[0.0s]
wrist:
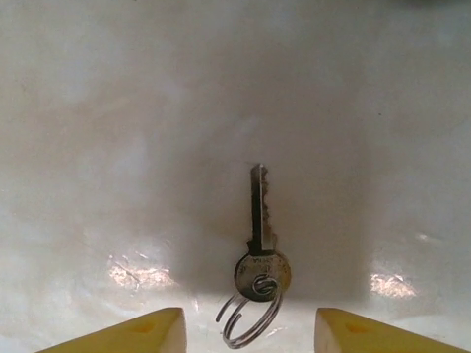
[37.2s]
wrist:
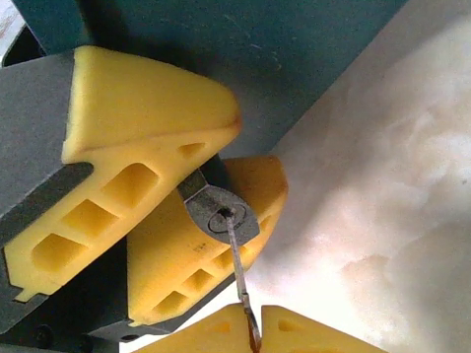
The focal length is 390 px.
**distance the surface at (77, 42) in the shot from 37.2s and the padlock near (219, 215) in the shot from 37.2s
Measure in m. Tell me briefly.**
Around 0.052 m, point to point.

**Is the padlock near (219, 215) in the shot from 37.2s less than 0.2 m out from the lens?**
Yes

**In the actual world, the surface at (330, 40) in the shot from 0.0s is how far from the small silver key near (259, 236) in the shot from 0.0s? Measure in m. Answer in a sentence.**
The distance is about 0.055 m.

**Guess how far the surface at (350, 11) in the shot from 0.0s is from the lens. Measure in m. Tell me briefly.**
Somewhere near 0.095 m.

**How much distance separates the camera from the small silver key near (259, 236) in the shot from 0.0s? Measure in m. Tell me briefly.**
Somewhere near 0.109 m.

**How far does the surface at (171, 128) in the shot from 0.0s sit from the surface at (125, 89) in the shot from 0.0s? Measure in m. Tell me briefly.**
~0.016 m

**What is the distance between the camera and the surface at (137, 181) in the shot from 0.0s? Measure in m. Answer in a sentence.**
Its depth is about 0.110 m.

